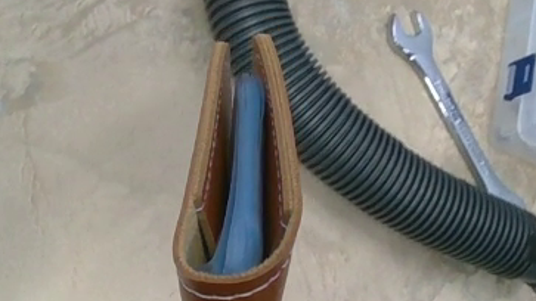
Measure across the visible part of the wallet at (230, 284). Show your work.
Actual size: about 1.6 cm
Endpoints: (179, 276), (283, 293)
Size in pixels = sqrt((283 - 179)^2 + (293 - 276)^2) = 105 px
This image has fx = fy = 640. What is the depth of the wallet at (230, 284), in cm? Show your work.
Depth = focal length * actual size / size in pixels = 640 * 1.6 / 105 = 9.8 cm
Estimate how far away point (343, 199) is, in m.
0.391
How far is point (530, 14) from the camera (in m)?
0.433
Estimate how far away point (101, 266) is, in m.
0.325
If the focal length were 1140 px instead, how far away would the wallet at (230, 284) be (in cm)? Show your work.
Depth = focal length * actual size / size in pixels = 1140 * 1.6 / 105 = 17.4 cm
